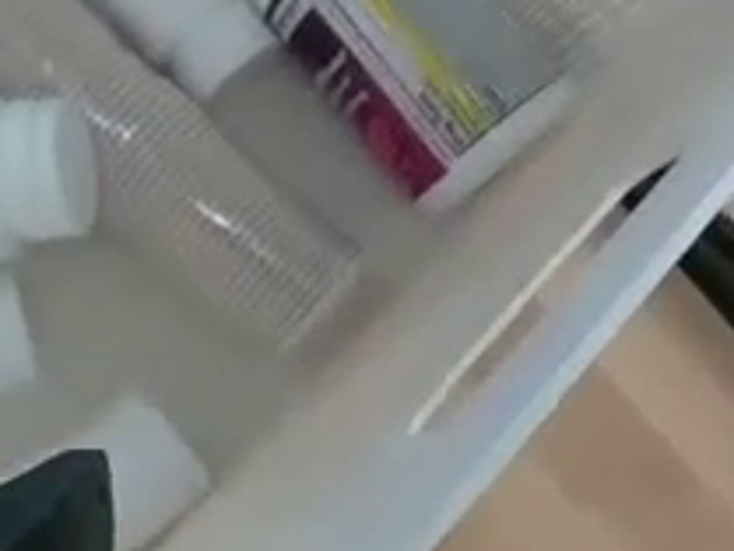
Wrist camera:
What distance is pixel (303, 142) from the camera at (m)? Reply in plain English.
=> Relative to the camera, pixel (303, 142) sits at a depth of 0.398 metres.
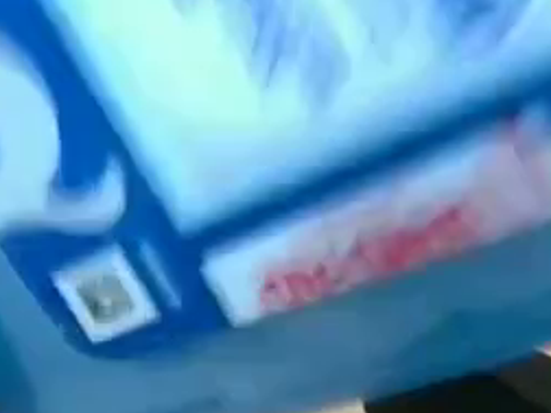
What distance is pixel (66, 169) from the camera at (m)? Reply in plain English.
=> Relative to the camera, pixel (66, 169) sits at a depth of 0.062 metres.
